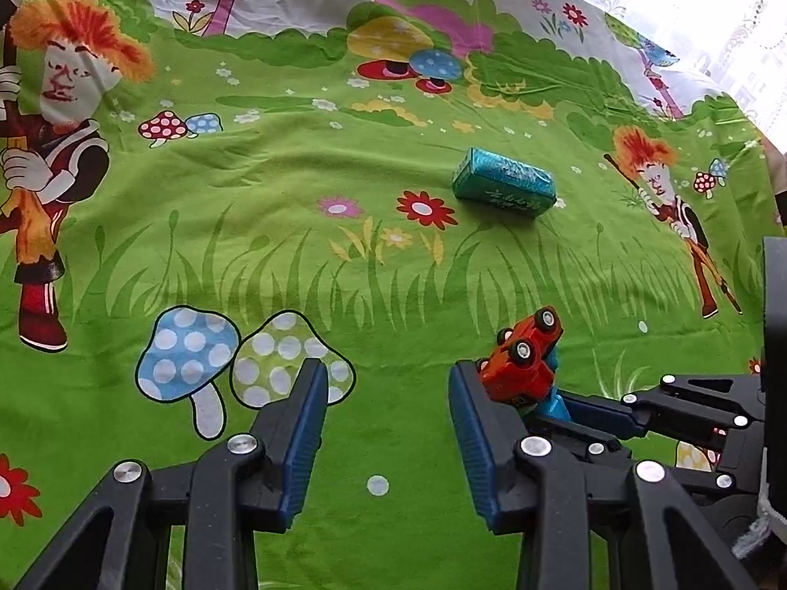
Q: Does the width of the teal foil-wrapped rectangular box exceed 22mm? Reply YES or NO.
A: YES
